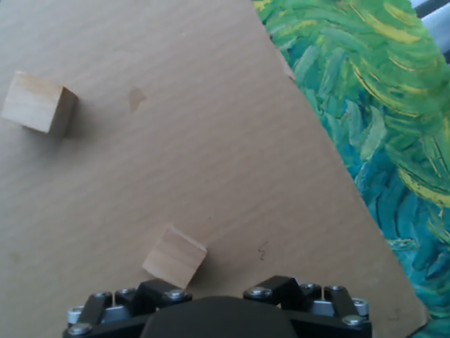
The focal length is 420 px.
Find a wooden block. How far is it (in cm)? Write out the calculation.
Pixel: (39, 104)
Opposite edges: (30, 128), (48, 80)
Span in pixels = √((48 - 30)² + (128 - 80)²) = 51 px
Real span ≈ 3.1 cm
Depth = focal length · real span / span in pixels = 420 · 3.1 / 51 = 25.5 cm
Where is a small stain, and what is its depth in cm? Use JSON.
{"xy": [138, 97], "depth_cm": 29.1}
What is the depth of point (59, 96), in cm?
25.7
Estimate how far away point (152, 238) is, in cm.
28.8
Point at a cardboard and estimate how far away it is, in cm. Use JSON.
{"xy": [194, 150], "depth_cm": 29.2}
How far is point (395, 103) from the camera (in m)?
0.310
